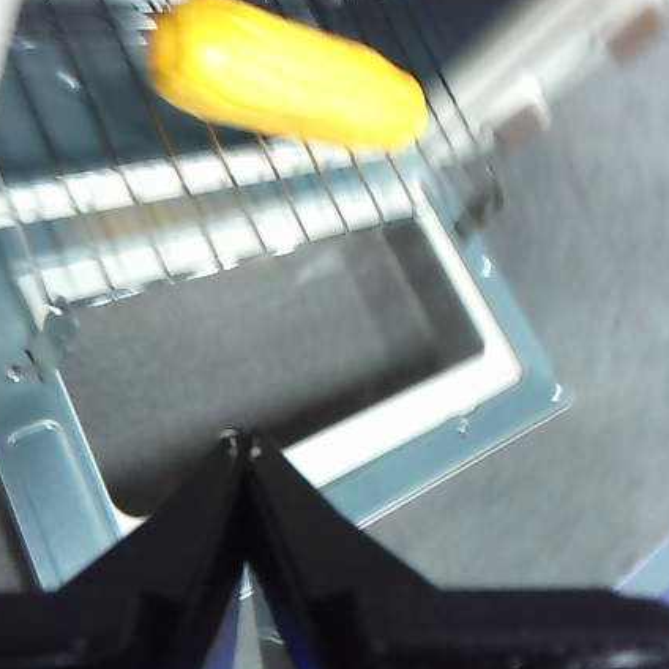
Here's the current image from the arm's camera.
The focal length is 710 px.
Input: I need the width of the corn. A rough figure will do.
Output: 4 centimeters.
